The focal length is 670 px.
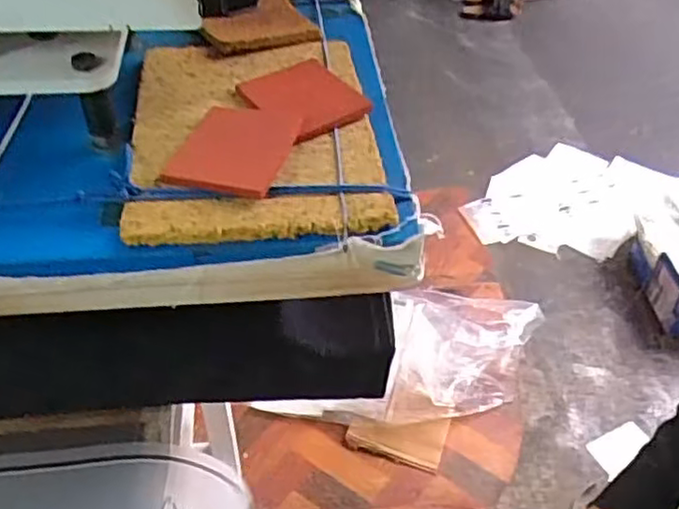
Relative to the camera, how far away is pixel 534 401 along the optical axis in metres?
1.602

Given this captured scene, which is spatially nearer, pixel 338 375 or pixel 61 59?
pixel 61 59

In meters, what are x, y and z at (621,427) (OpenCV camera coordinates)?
(0.679, 0.416, 1.575)

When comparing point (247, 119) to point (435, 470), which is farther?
point (435, 470)

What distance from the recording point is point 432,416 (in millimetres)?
1520

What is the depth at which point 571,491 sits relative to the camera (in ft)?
4.673

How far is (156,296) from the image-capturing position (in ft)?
1.544

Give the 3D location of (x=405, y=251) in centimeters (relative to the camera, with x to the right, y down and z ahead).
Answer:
(4.6, -0.2, 46.3)

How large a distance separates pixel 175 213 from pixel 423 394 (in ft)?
3.862

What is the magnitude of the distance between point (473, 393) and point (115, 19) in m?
1.277

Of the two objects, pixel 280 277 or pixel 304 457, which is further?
pixel 304 457

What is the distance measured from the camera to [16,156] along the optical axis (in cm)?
50.0

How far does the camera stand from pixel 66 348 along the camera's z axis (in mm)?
560

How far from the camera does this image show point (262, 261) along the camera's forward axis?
454 millimetres

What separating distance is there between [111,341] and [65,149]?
0.523 feet

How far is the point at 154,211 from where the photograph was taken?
457 millimetres

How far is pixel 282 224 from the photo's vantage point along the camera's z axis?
45.1 centimetres

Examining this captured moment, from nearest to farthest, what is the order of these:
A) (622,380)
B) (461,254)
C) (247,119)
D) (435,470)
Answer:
(247,119)
(435,470)
(622,380)
(461,254)

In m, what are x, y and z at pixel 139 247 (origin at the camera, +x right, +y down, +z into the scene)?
(-0.131, -0.004, 0.444)

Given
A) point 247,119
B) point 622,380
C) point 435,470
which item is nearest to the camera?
point 247,119

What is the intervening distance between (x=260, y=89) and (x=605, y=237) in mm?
1721

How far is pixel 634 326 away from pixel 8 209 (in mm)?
1707

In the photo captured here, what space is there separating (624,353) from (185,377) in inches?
58.18
